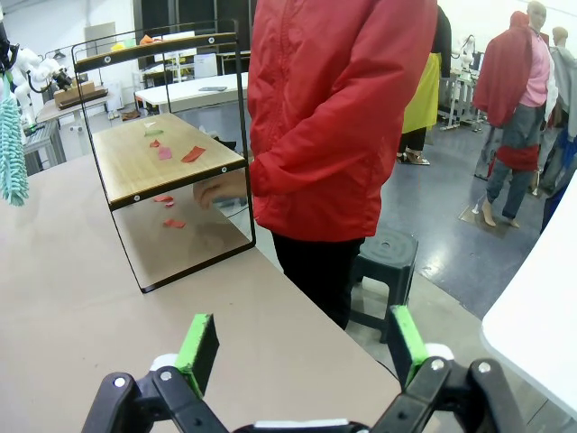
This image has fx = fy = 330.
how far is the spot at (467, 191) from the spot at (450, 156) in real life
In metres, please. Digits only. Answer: 0.83
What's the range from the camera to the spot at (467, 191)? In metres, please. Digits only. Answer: 2.56
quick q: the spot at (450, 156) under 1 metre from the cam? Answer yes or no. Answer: no
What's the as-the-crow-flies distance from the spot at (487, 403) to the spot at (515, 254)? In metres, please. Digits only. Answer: 2.32
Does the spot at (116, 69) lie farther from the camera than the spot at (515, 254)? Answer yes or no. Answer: yes
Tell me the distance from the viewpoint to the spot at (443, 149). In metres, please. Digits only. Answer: 3.41
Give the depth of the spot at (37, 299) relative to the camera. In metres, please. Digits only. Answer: 0.44
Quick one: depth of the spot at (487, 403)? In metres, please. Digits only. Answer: 0.07
